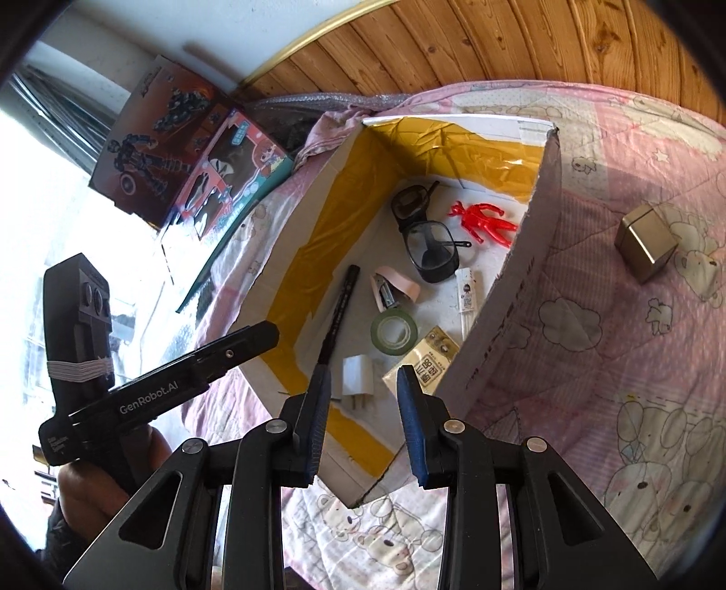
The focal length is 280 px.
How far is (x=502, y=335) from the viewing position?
188 millimetres

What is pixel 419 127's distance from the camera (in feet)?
0.81

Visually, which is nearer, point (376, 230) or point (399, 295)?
point (399, 295)

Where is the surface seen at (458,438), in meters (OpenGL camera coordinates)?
(0.030, -0.041, -0.073)

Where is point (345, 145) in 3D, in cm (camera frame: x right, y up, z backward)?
(-1.7, 18.1, -29.1)

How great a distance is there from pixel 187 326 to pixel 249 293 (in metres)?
0.45

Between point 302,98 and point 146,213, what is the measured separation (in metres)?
0.57

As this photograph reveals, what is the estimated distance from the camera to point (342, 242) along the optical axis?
34.7 centimetres

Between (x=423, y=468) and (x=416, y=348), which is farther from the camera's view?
(x=416, y=348)

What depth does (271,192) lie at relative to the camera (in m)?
0.54

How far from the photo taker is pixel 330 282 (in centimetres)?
35.8

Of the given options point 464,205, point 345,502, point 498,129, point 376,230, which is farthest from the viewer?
point 376,230

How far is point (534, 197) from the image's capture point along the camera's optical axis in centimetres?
14.0

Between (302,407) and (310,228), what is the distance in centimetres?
25.2

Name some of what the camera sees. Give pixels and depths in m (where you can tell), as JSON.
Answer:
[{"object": "metal block", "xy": [647, 248]}, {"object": "box", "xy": [495, 327], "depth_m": 0.163}]

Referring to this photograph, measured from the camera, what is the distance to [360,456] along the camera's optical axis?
205 mm

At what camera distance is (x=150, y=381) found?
0.10 metres

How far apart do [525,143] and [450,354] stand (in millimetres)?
201
